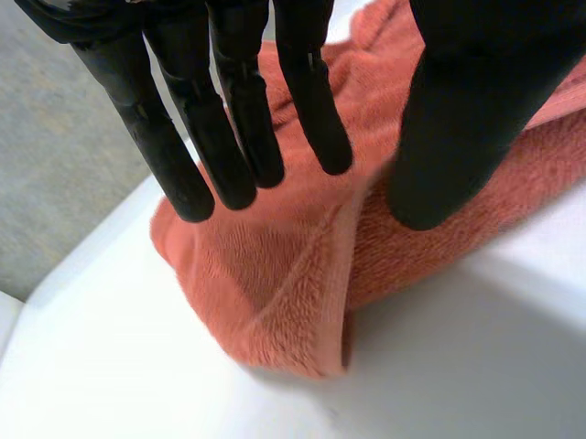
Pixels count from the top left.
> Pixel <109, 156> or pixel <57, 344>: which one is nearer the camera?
pixel <57, 344>
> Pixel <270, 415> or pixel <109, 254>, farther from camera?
pixel <109, 254>
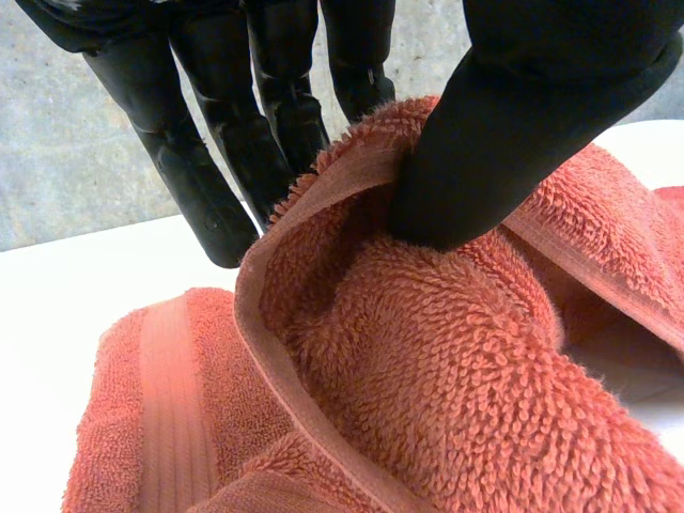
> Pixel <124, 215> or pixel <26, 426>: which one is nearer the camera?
pixel <26, 426>
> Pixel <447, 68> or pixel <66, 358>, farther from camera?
pixel <447, 68>
